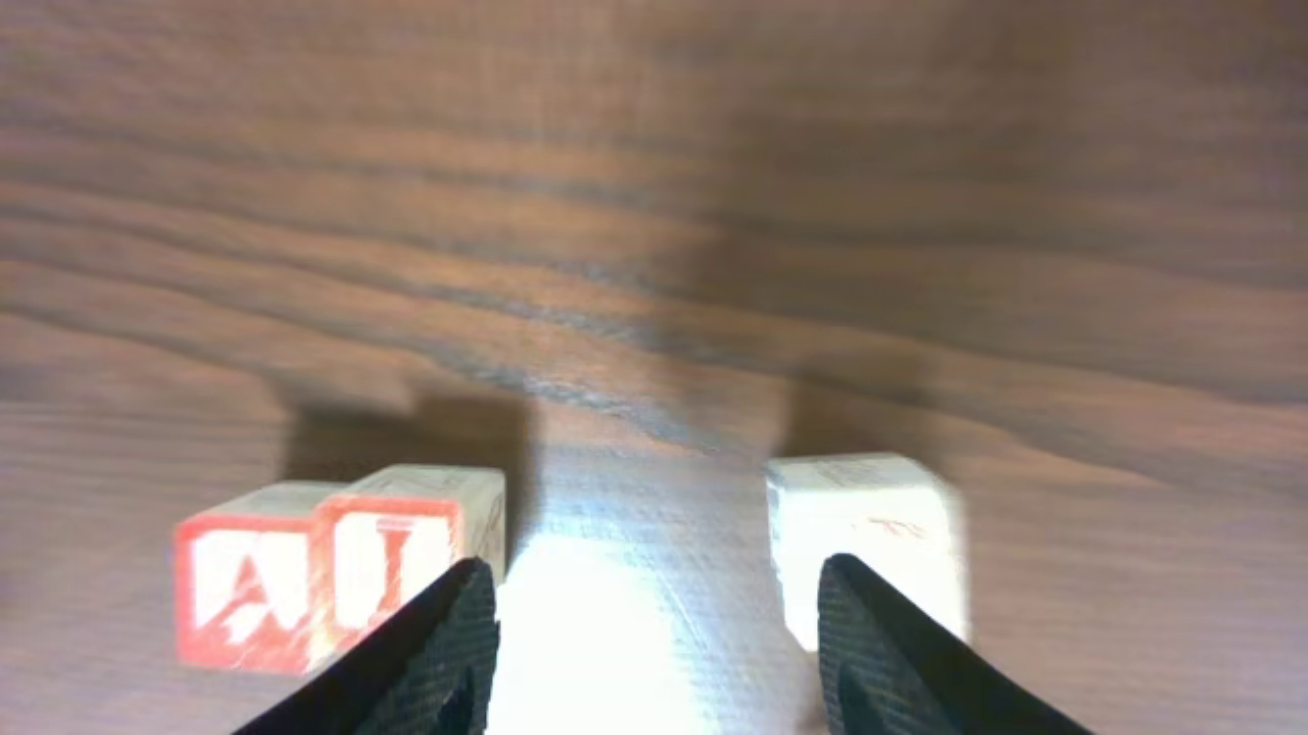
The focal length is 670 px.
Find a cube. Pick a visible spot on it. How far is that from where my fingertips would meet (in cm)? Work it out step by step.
Where the fingertips would meet: at (646, 607), depth ~ 9.5 cm
Cube: at (242, 570), depth ~ 13.5 cm
Ahead = object depth - fingertip depth = 13.5 - 9.5 = 4.0 cm
Right of the fingertips ~ -8.3 cm
Down from the fingertips ~ 0.7 cm
Distance = sqrt(ahead**2 + right**2 + down**2) = sqrt(4.0**2 + (-8.3)**2 + 0.7**2) = 9.2 cm
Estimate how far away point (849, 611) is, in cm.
7.8
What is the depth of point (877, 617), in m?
0.073
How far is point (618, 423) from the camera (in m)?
0.157
